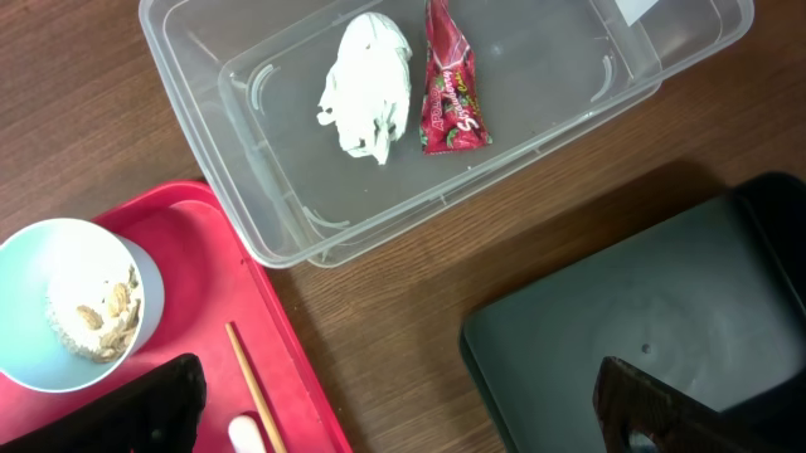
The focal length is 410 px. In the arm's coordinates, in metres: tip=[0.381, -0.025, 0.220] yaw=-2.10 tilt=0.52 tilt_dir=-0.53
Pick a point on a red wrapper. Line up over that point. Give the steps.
Red wrapper: at (451, 125)
Spot straight below the gripper: (400, 295)
Offset right in the picture ≈ 0.039 m
Offset up in the picture ≈ 0.130 m
Picture right, in the arm's axes = (cos(yaw), sin(yaw)) = (cos(-2.10), sin(-2.10)) = (-0.505, -0.863)
Picture up, in the arm's axes = (-sin(yaw), cos(yaw)) = (0.863, -0.505)
Move = offset right * picture right + offset up * picture up = 0.039 * (-0.505, -0.863) + 0.130 * (0.863, -0.505) = (0.092, -0.099) m
Goal = tip + move = (0.381, -0.025) + (0.092, -0.099) = (0.473, -0.124) m
Distance to move = sqrt(0.092^2 + (-0.099)^2) = 0.135 m
Lined up before the move (within 0.02 m)? 0.135 >= 0.02, so no
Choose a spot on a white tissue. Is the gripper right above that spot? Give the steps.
White tissue: at (368, 86)
Spot straight below the gripper: (400, 295)
Offset right in the picture ≈ -0.024 m
Offset up in the picture ≈ 0.155 m
Picture right, in the arm's axes = (cos(yaw), sin(yaw)) = (cos(-2.10), sin(-2.10)) = (-0.505, -0.863)
Picture up, in the arm's axes = (-sin(yaw), cos(yaw)) = (0.863, -0.505)
Move = offset right * picture right + offset up * picture up = -0.024 * (-0.505, -0.863) + 0.155 * (0.863, -0.505) = (0.146, -0.058) m
Goal = tip + move = (0.381, -0.025) + (0.146, -0.058) = (0.527, -0.083) m
Distance to move = sqrt(0.146^2 + (-0.058)^2) = 0.157 m
Lined up (within 0.02 m)? 0.157 >= 0.02, so no
